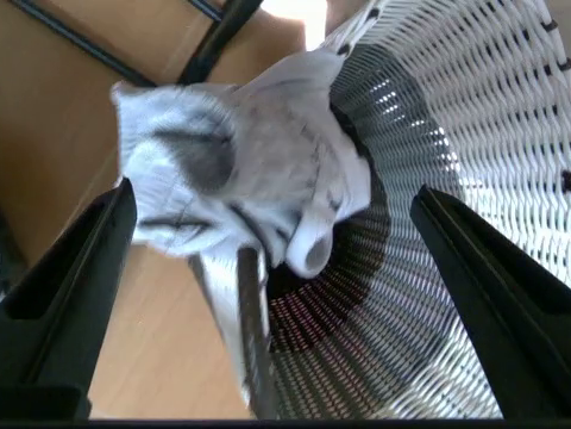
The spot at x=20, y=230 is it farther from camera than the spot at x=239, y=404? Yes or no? No.
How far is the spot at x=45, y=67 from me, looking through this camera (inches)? ~22.6 inches.
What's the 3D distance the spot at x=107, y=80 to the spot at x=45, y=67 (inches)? ~3.7 inches.
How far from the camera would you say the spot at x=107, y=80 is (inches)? ~23.8 inches.
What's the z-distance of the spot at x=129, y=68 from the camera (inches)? ~23.6 inches.
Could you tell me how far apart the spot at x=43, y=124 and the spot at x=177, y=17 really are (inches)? ~11.0 inches.
